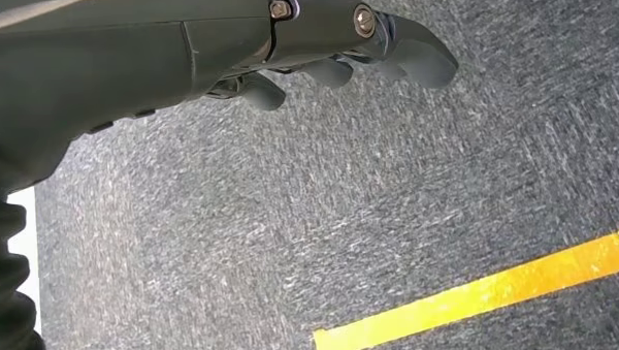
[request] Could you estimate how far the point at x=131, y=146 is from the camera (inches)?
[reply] 51.4
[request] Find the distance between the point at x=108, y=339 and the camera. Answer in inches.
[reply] 49.9
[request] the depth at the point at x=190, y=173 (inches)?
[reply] 44.2
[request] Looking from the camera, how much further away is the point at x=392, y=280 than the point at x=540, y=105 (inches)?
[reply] 4.4
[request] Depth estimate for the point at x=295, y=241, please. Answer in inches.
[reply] 34.9
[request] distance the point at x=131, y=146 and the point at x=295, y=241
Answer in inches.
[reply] 26.6
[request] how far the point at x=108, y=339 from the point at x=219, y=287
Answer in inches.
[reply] 19.7
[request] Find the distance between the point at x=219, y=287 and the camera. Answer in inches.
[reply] 39.7
